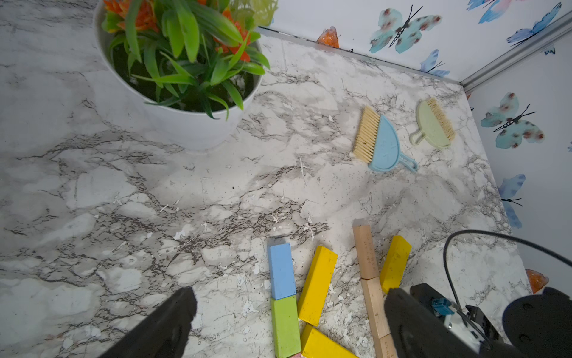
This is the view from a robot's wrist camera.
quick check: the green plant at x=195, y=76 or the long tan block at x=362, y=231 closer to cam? the green plant
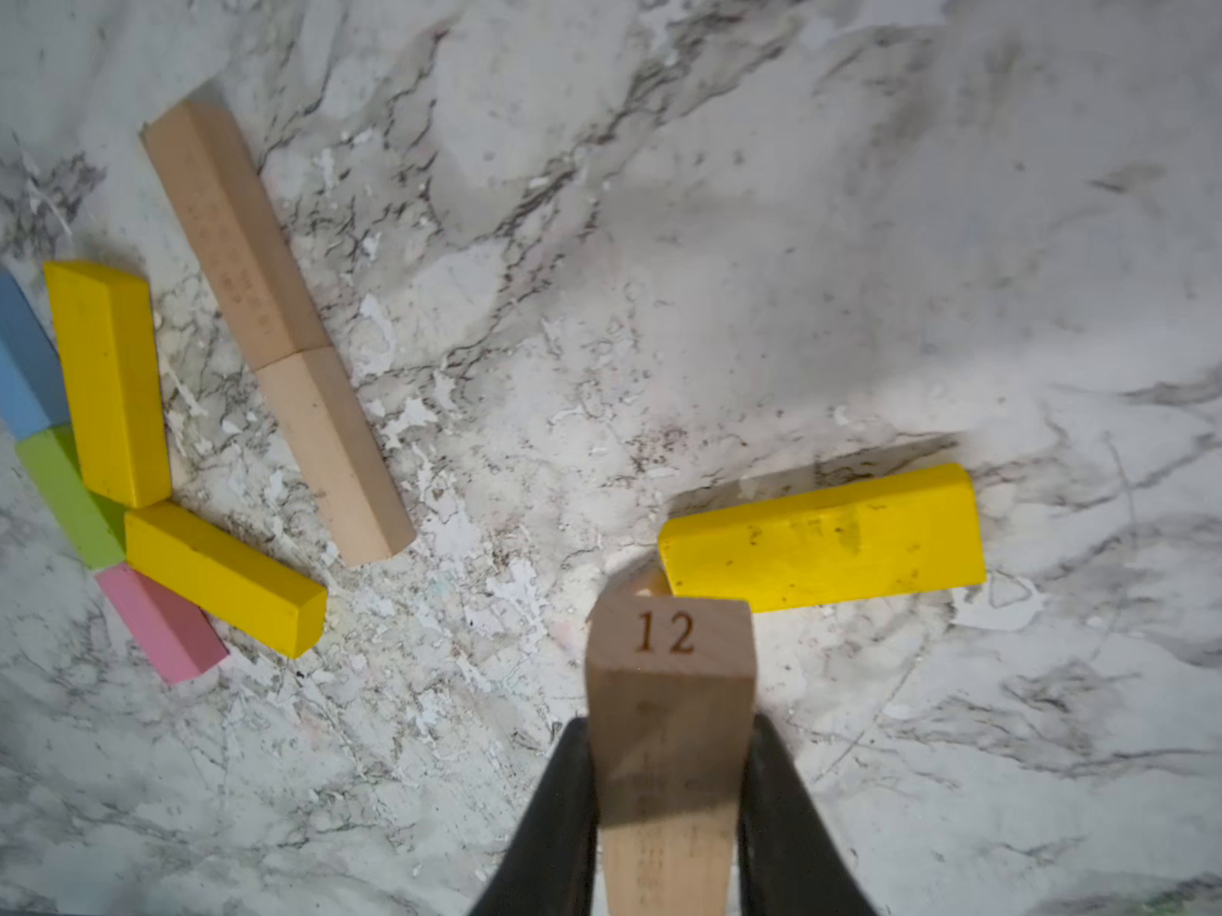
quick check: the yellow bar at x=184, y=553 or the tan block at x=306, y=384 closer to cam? the tan block
